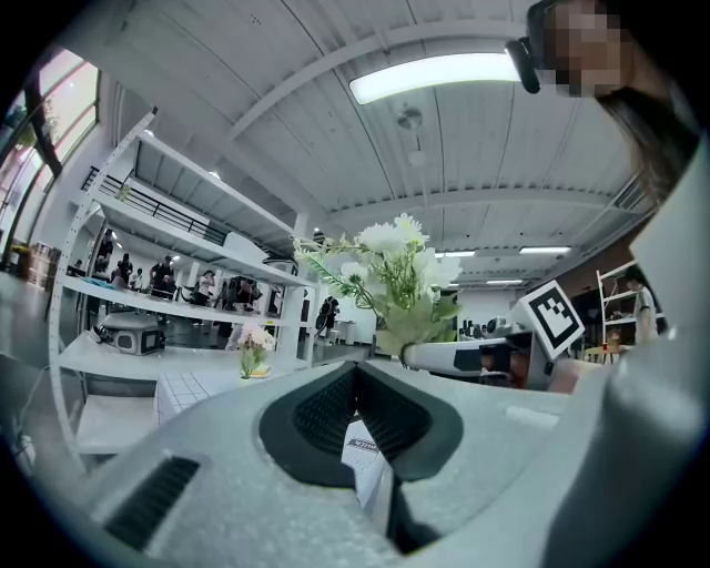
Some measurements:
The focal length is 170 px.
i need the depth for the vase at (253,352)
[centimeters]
43.2 cm
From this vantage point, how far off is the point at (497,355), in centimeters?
11.7 cm
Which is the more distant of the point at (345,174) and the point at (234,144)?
the point at (345,174)
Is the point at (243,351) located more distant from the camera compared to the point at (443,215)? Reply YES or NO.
NO
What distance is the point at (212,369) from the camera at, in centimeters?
81.3 cm
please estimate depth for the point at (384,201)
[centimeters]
243.5 cm
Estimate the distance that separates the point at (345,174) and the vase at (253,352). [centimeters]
227.2 cm
